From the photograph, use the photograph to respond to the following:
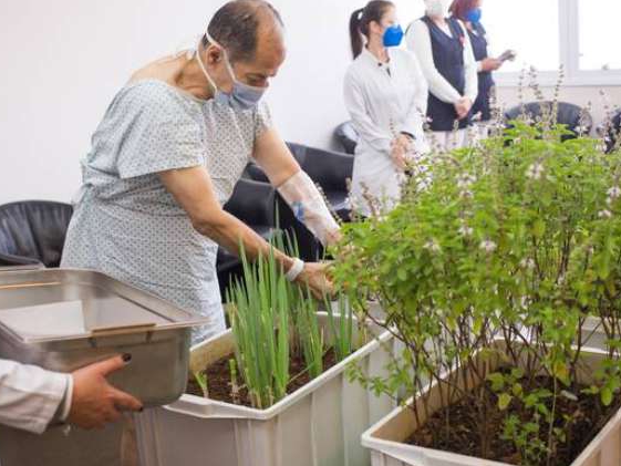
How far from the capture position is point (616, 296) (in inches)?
68.0

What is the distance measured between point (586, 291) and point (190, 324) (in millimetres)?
639

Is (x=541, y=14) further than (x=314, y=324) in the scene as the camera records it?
Yes

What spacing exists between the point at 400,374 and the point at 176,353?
48 centimetres

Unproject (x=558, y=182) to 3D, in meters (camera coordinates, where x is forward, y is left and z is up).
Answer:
(1.54, -0.42, 0.09)

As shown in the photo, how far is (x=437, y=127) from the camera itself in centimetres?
565

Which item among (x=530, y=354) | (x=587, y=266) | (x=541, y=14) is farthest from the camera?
(x=541, y=14)

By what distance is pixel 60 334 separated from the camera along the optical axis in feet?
4.43

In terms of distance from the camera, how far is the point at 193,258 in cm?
221

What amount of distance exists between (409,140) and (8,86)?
1844mm

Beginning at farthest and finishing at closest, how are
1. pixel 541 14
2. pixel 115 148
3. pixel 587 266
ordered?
pixel 541 14 → pixel 115 148 → pixel 587 266

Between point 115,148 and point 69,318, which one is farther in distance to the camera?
point 115,148

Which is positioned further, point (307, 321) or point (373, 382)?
point (307, 321)

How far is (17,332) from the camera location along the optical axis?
1.36m

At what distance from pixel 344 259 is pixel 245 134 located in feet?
2.55

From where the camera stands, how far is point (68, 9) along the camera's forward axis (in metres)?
4.30

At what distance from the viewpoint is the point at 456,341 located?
1747mm

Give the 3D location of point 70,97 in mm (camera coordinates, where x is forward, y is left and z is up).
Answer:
(4348, 1149, 646)

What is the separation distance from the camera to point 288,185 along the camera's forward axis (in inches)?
96.0

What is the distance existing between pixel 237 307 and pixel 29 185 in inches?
94.8

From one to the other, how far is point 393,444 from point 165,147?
85 cm

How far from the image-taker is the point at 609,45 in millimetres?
7132

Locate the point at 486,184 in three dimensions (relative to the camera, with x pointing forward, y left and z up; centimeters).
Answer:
(154, -30, 8)
